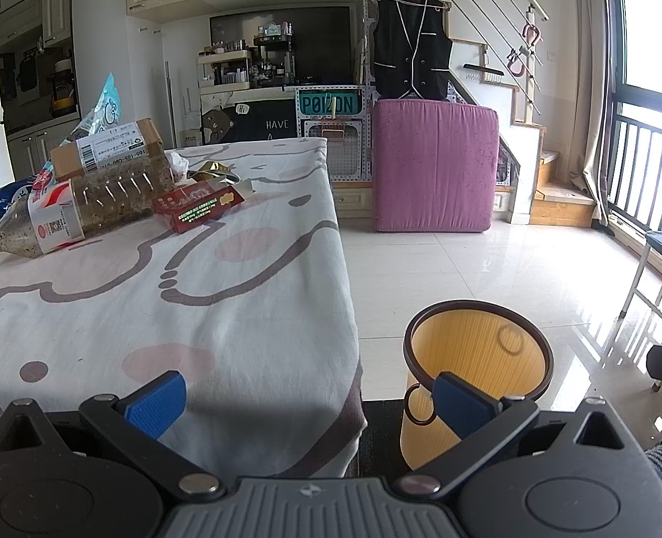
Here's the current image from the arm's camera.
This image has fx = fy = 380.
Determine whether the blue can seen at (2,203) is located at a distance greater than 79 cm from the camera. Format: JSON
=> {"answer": false}
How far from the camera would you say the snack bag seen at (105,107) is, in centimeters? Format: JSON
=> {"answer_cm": 43.0}
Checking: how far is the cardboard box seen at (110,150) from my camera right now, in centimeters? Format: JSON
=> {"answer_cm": 32.8}
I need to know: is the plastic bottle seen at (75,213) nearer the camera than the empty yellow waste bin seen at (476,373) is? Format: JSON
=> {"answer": true}
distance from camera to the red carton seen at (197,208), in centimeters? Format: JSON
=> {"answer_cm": 30.3}
